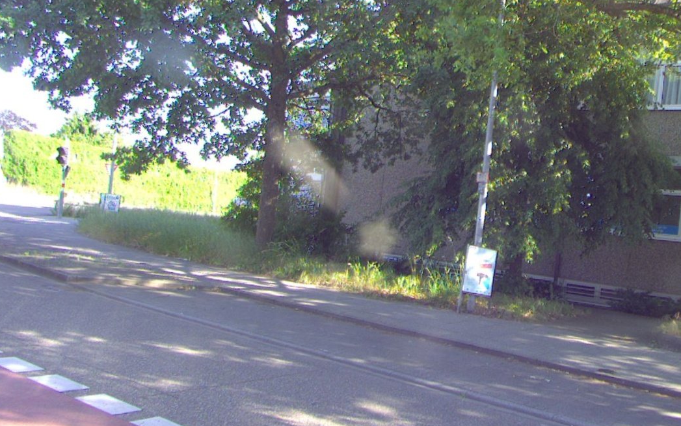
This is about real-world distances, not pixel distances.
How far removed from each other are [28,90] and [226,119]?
4.89 m

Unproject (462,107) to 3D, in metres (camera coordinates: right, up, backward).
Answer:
(2.56, 2.13, -13.34)

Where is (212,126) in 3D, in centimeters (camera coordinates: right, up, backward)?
(-368, 245, -2013)

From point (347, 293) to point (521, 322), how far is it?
3658 millimetres

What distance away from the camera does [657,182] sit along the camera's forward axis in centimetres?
1584

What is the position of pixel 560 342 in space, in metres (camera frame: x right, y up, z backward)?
(3.40, -1.93, -9.51)

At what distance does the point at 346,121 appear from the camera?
70.9ft

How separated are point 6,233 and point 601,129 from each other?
1632 cm

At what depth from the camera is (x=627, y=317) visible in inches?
586

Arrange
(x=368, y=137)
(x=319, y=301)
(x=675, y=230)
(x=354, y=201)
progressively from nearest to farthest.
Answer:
(x=319, y=301), (x=675, y=230), (x=368, y=137), (x=354, y=201)

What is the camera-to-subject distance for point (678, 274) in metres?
17.3

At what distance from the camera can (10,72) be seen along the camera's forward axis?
16067mm

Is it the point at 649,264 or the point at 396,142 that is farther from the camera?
the point at 396,142

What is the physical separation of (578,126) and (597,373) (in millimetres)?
8070

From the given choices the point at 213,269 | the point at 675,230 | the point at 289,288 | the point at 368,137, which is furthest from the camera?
the point at 368,137

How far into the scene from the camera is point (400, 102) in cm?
2020

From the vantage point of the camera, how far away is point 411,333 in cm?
953

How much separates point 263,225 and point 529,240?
23.4 feet

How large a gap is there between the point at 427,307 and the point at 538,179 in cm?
397

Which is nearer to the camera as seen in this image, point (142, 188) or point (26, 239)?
point (26, 239)

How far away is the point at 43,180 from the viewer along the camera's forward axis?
67.2m

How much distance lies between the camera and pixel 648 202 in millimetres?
13780

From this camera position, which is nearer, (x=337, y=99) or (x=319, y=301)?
(x=319, y=301)
